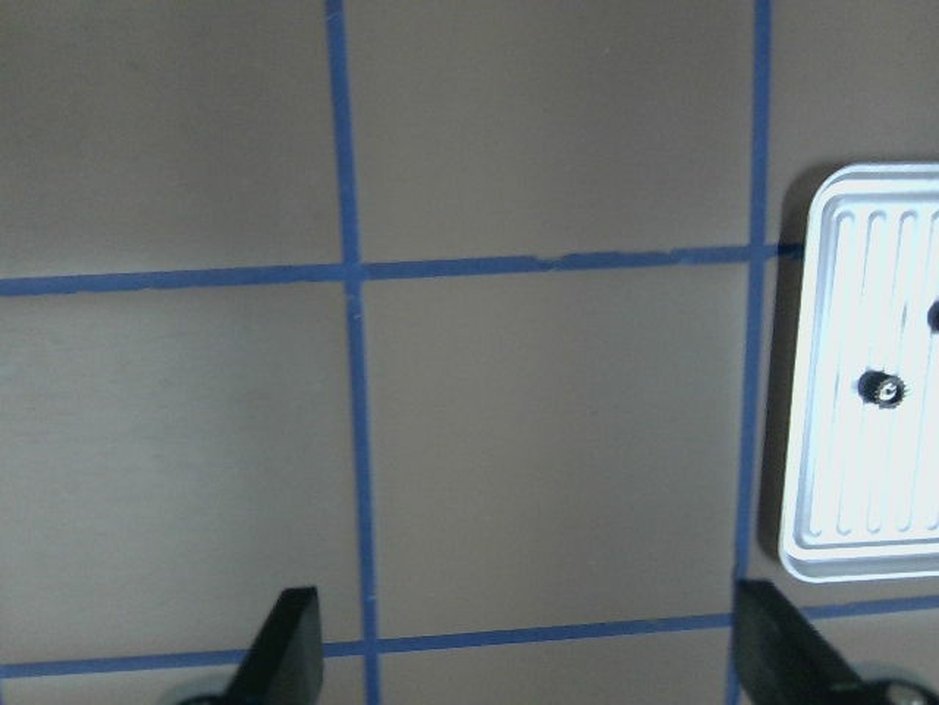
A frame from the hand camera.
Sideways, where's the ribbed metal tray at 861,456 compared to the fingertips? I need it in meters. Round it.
right by 0.24 m
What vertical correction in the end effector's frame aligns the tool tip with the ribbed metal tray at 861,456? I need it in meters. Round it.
down by 0.04 m
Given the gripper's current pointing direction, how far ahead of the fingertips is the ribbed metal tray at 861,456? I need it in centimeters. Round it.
27 cm
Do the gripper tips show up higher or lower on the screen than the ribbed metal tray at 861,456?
lower
